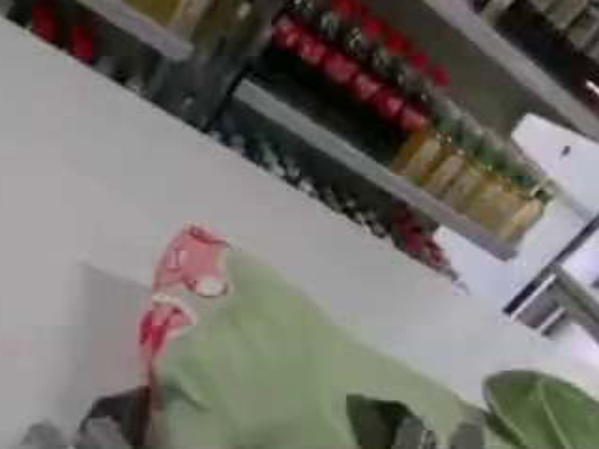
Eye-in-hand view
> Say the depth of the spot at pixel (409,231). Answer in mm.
1681 mm.
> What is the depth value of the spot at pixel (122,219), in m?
0.32 m.
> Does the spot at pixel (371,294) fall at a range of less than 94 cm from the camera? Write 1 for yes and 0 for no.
1
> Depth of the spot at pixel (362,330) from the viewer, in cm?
41 cm.
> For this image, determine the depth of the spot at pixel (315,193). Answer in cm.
145 cm.
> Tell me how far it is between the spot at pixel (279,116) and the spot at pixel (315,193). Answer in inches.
9 in.
